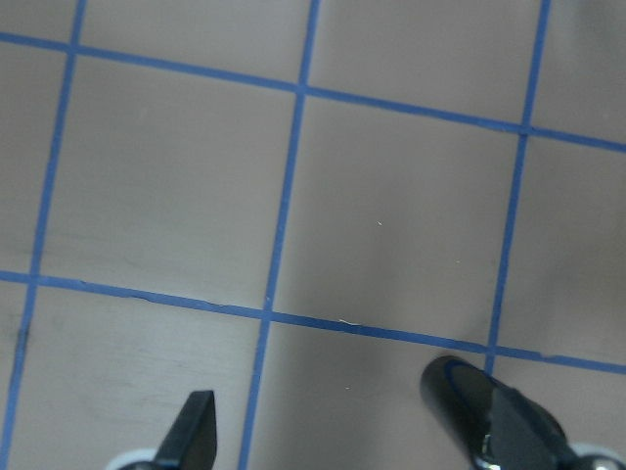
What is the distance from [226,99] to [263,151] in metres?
0.068

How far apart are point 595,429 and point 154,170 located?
21.71 inches

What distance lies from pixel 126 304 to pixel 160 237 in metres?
0.078

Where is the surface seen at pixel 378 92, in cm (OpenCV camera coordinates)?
(6.6, -15.3, 48.9)

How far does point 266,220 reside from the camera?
1.581 ft

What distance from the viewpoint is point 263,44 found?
48.5 centimetres

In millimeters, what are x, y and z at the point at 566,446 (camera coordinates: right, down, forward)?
(62, 53, 112)

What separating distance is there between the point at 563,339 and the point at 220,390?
0.373m

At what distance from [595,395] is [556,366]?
0.177ft

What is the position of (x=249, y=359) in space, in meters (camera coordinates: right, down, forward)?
(-0.071, 0.133, 0.478)

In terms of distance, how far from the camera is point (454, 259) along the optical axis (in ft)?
1.602

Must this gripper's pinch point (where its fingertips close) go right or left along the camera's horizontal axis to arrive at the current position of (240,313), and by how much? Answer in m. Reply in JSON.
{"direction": "left", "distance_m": 0.094}

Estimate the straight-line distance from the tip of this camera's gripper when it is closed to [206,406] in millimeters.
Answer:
52

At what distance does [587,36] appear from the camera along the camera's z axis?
49.8cm

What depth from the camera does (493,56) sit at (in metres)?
0.494

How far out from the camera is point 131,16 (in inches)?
18.95

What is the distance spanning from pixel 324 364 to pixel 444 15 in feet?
1.313

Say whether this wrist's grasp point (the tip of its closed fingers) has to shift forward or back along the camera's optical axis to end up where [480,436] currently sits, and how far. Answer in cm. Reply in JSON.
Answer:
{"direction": "forward", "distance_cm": 19.6}

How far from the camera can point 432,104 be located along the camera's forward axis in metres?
0.491

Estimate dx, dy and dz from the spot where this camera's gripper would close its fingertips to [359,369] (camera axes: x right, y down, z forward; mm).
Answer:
(33, 86, 322)

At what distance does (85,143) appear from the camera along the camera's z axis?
1.565ft

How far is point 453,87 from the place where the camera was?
1.614 feet
